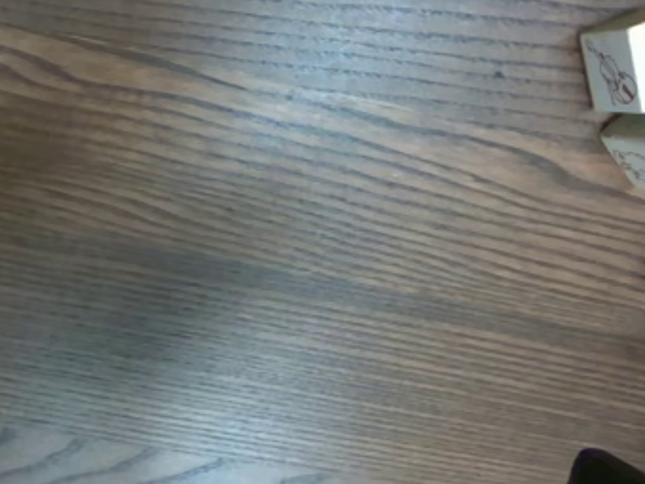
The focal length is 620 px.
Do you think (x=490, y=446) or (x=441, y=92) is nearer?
(x=441, y=92)

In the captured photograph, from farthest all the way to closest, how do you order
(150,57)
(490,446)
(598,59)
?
(490,446)
(598,59)
(150,57)

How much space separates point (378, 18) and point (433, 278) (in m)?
0.106

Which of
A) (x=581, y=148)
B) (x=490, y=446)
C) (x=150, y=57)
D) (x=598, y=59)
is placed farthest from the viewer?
(x=490, y=446)

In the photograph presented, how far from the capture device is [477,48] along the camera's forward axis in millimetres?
246

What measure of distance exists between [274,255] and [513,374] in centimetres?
12.2

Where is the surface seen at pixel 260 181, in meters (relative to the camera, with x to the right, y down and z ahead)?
(-0.025, -0.024, 0.241)

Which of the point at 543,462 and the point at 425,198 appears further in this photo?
the point at 543,462

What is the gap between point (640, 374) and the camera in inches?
11.79

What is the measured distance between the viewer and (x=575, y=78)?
0.843 feet

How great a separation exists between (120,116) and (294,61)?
0.068m

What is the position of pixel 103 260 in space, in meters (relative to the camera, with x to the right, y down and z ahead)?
(-0.087, 0.008, 0.236)

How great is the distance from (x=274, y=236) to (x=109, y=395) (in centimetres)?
9.8

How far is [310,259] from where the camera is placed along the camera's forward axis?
254mm

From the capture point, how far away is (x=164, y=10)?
21.9cm

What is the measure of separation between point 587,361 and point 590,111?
0.361 ft

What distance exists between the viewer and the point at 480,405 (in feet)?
0.943

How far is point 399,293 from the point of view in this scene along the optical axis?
0.871ft

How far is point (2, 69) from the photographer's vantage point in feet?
0.694

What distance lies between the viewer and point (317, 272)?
10.06 inches

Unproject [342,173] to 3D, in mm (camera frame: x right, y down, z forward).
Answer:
(7, -27, 248)

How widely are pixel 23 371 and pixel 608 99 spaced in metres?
0.253

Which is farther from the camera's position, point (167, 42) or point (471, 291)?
point (471, 291)
